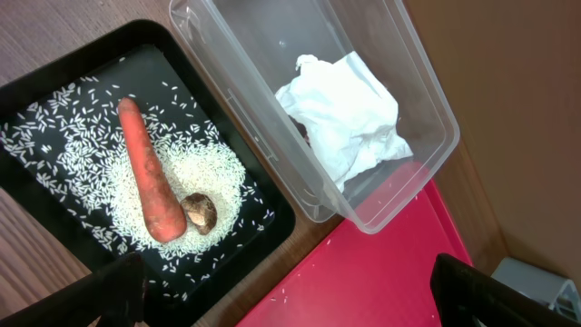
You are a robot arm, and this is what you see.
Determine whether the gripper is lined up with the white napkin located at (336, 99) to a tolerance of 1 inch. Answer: no
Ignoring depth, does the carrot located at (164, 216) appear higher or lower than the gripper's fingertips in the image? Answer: The carrot located at (164, 216) is higher in the image.
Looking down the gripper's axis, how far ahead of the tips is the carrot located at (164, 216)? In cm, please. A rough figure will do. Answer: Roughly 16 centimetres.
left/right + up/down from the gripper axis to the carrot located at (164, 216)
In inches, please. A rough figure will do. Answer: It's 5 inches to the left and 4 inches down.
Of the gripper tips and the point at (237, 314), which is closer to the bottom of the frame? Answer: The point at (237, 314) is closer to the bottom edge than the gripper tips.
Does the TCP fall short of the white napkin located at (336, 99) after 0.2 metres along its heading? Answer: yes
